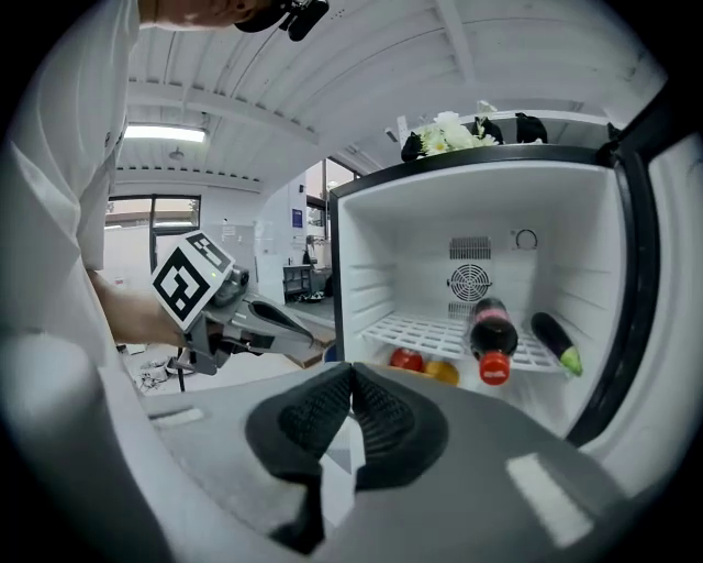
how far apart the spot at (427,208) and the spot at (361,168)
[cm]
It comes to 586.2 centimetres.

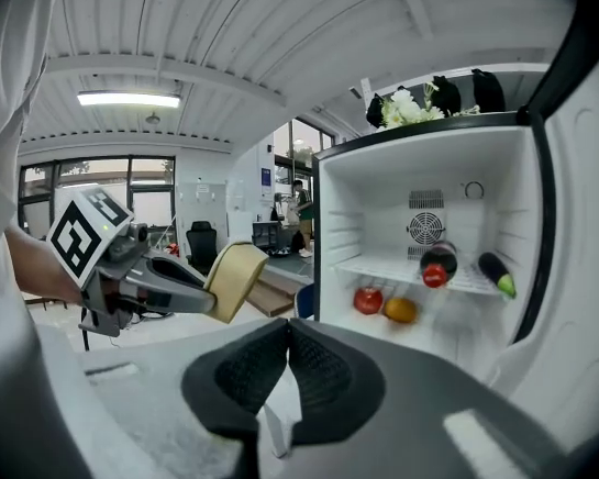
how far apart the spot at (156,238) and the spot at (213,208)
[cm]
It comes to 131.9 centimetres.

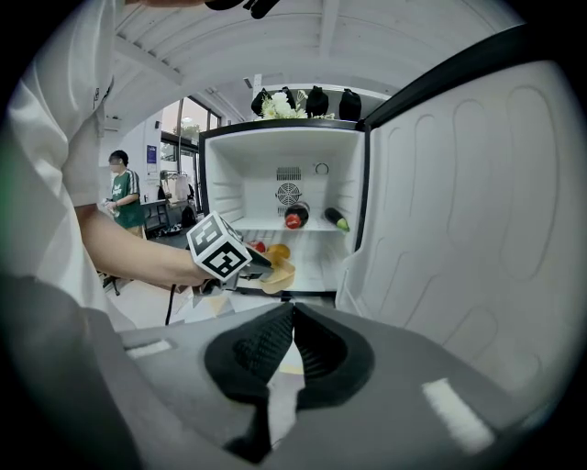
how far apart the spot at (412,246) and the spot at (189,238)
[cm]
It comes to 33.3 centimetres.

